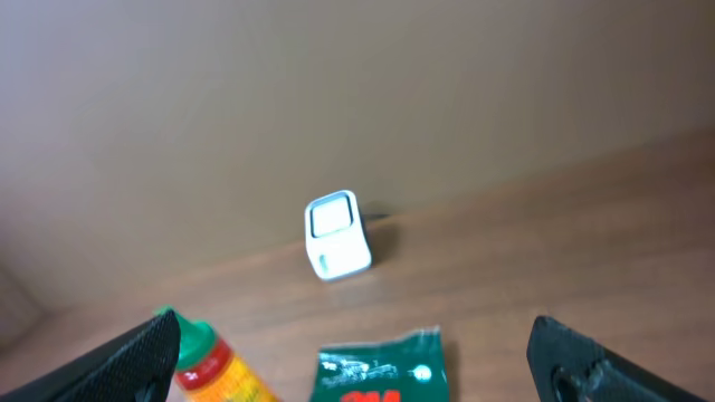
Point (422,295) sits 44.7 cm from the camera.
Point (104,230) sits 76.7 cm from the camera.
Point (483,30) sits 50.8 cm from the camera.
